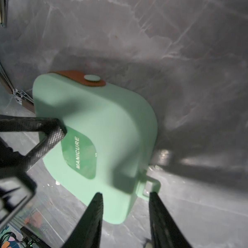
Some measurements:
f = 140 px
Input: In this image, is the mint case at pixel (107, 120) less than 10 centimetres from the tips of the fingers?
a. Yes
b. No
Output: a.
